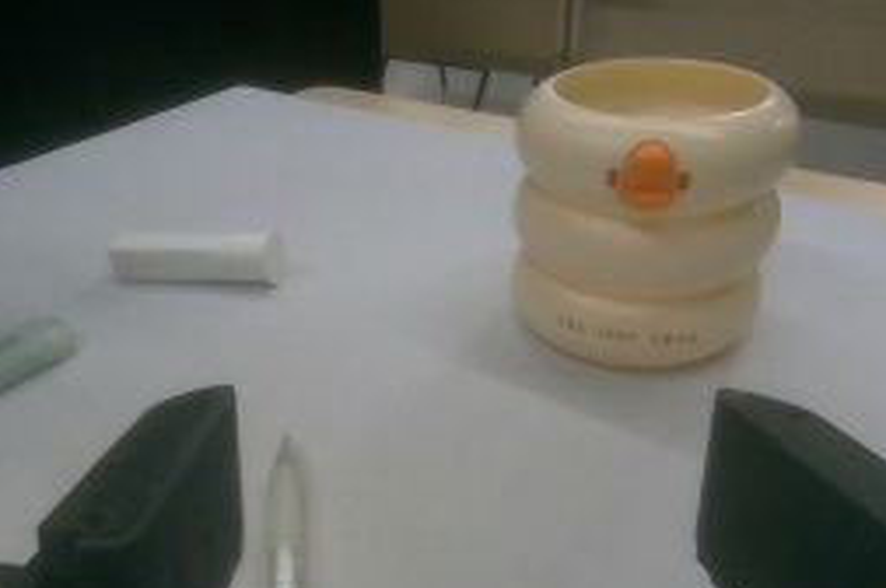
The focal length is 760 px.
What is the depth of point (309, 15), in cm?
91.9
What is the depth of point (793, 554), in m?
0.080
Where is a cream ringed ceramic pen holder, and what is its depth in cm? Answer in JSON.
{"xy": [656, 138], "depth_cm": 25.2}
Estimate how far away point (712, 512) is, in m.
0.095
